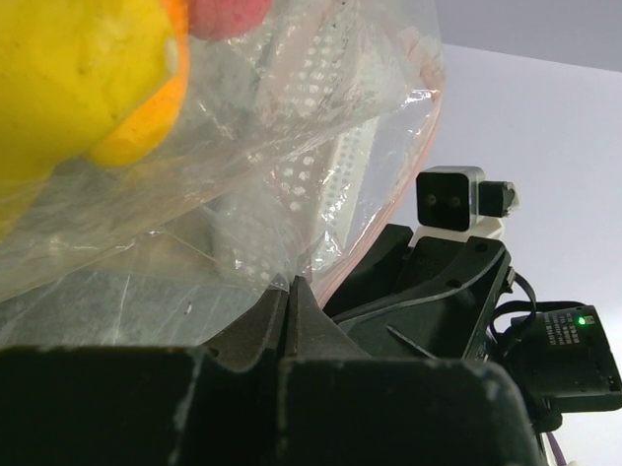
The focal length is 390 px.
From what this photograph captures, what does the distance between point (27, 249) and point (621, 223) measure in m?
0.888

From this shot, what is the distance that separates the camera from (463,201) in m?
0.257

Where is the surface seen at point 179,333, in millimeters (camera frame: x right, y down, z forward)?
(-102, 79, 299)

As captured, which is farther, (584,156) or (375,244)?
(584,156)

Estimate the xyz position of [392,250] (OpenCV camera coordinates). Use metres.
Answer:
(0.053, 0.011, 0.248)

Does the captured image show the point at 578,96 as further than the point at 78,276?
Yes

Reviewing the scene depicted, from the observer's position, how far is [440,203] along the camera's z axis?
0.271m

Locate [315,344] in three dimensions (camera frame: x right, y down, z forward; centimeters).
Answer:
(0.1, 2.4, 8.2)

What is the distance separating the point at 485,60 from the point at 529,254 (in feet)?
1.352

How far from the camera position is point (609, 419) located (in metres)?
0.674

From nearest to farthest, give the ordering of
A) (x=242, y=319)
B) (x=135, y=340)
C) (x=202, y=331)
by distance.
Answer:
(x=242, y=319)
(x=135, y=340)
(x=202, y=331)

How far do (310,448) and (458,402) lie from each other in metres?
0.013

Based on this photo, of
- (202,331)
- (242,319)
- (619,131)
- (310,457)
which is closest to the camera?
(310,457)

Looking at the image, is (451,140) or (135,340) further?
(451,140)

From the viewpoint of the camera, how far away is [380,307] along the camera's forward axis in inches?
7.10

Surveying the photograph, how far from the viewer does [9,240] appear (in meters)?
0.145

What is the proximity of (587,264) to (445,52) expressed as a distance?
0.509m

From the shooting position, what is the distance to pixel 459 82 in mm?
805

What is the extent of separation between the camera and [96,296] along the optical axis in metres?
0.196

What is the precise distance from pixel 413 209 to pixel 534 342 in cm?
53.6

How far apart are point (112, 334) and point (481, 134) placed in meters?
0.769

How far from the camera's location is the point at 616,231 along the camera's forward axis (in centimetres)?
71.0

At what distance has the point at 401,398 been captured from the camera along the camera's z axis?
3.1 cm
